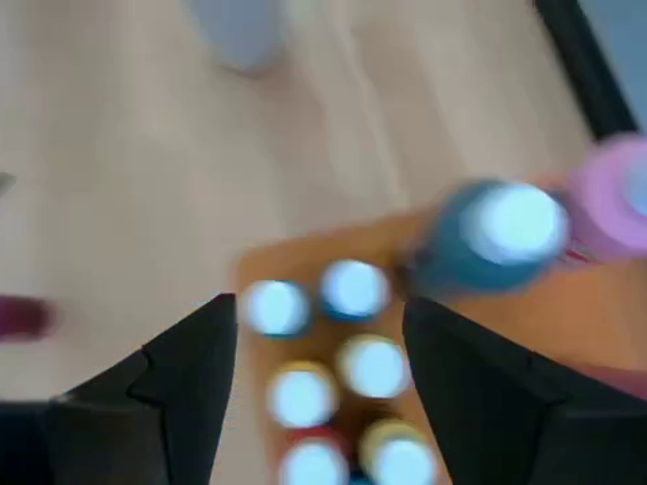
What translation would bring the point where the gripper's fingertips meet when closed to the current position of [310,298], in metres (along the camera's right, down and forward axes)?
(-0.010, 0.022, 0.209)

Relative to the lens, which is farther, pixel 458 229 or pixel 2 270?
pixel 2 270

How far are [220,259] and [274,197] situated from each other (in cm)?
6.3

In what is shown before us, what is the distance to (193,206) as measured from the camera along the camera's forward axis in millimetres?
332

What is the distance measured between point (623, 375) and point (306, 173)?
0.230 meters

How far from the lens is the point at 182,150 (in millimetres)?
341

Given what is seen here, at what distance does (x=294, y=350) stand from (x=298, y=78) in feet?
0.701

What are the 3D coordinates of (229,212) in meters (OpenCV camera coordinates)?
(-0.072, -0.023, 0.332)

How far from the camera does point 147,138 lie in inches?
13.48

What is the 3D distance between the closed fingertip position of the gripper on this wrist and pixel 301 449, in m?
0.129

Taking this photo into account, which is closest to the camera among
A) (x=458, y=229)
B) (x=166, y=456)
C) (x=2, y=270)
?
(x=166, y=456)

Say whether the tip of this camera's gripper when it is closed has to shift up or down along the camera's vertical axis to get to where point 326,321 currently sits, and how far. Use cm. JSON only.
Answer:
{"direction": "down", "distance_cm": 3.9}

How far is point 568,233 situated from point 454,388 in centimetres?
16.3

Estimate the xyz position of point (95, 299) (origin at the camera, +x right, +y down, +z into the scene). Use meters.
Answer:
(-0.174, 0.044, 0.318)

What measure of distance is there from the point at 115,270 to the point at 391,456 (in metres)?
0.236

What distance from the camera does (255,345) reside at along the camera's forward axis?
0.314 meters

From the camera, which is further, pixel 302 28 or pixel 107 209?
pixel 302 28

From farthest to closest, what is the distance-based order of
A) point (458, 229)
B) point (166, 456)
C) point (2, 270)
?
point (2, 270) > point (458, 229) > point (166, 456)

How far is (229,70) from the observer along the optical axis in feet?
1.161

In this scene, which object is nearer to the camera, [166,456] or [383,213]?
[166,456]

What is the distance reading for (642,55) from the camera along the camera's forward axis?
1.151 feet

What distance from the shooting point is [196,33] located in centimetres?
36.0

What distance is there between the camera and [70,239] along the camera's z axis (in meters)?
0.326

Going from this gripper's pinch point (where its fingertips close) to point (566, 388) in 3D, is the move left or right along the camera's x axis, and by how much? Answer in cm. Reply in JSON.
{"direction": "right", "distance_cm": 3.4}

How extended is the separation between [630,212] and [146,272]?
11.55 inches

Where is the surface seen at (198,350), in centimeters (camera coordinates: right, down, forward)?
(-2.1, 1.8, 7.2)

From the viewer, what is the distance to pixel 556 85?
353 mm
